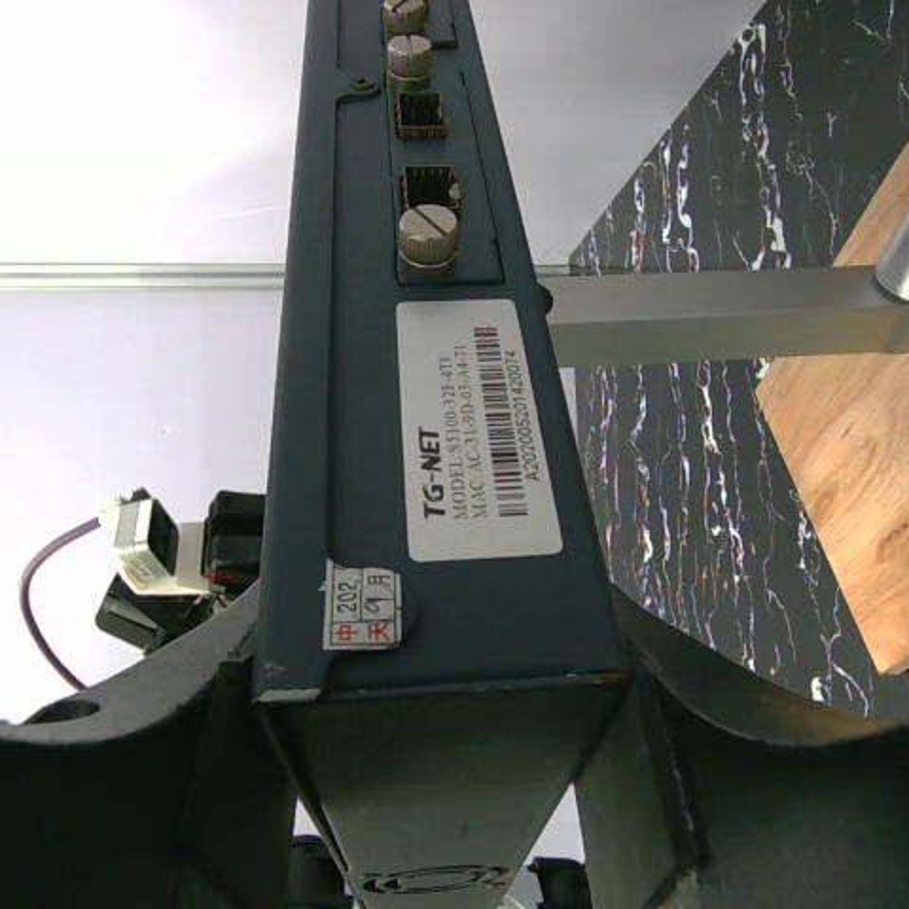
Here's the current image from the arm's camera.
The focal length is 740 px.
Query: Would making a life-size cutout of the small sticker seen at (360, 595) as large as the white label seen at (480, 487) really is require scaling it up?
Result: yes
Query: Would it be a mistake to say the small sticker seen at (360, 595) is smaller than the white label seen at (480, 487)?
Result: no
